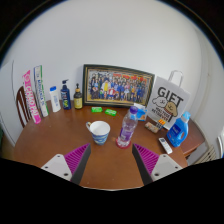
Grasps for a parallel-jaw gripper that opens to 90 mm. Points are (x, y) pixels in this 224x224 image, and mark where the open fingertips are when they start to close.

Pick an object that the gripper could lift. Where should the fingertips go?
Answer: [[124, 112], [139, 117]]

